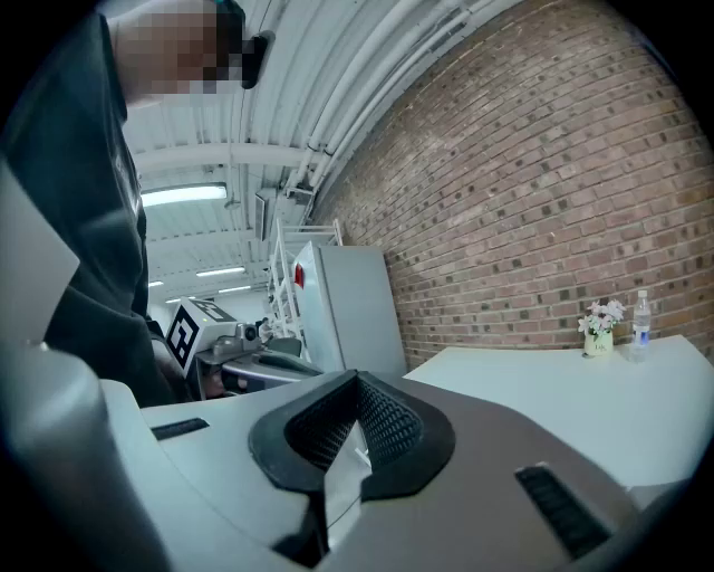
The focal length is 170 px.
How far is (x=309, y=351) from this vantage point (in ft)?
3.96

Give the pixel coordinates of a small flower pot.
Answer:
(600,325)

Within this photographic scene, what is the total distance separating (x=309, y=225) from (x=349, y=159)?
1254mm

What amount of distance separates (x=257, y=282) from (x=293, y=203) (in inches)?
114.95

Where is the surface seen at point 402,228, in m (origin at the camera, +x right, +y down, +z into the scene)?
(0.289, -0.393, 1.095)

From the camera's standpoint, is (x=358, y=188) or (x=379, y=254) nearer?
(x=379, y=254)

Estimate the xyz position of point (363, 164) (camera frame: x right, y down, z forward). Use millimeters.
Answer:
(33, -1084, 1320)

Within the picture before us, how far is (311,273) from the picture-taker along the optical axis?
3.016 feet

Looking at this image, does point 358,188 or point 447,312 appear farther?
point 358,188

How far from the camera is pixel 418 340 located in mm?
1100

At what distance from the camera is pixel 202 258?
301.9 centimetres

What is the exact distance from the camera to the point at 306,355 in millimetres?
1274

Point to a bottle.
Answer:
[640, 317]

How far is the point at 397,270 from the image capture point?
118.5 cm

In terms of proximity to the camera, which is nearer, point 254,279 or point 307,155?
point 307,155

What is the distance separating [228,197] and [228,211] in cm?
60.2

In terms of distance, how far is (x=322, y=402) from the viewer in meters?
0.08

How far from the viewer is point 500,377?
1.571 ft

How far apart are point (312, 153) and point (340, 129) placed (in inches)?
13.33
